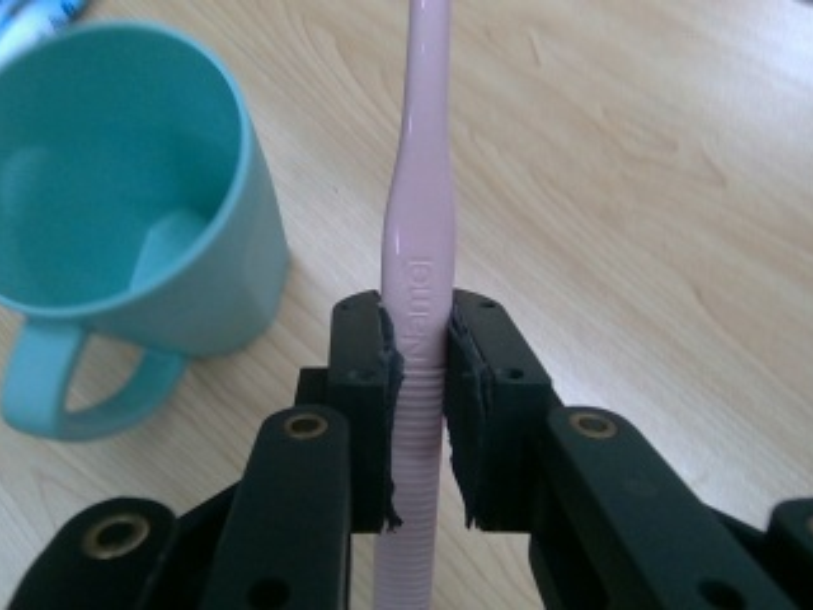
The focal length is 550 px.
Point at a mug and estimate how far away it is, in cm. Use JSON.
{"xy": [107, 217], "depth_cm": 21.0}
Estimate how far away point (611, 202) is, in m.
0.242
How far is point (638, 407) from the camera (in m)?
0.217
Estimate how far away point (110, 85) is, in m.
0.172
